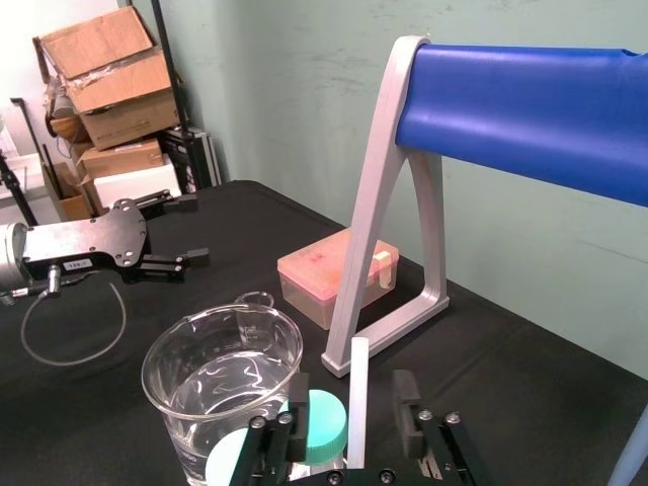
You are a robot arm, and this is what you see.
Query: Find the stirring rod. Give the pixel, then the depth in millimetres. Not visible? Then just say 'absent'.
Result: (357, 365), 166 millimetres
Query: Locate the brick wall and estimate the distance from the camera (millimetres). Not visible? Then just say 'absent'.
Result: absent
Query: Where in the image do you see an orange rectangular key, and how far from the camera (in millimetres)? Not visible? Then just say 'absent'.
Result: absent
